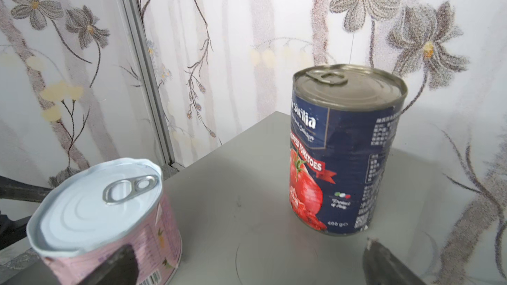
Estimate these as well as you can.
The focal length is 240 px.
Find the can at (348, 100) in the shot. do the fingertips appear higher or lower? Lower.
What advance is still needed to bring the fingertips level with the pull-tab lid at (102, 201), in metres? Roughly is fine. 0.05
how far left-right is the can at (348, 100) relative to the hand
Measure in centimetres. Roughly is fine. 6 right
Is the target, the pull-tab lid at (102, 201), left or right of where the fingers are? left
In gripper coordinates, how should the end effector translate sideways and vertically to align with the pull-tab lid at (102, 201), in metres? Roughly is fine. 0.09 left, then 0.02 down
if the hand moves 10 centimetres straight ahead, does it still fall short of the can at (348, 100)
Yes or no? No.
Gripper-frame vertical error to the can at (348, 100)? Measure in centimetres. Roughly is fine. 3 up
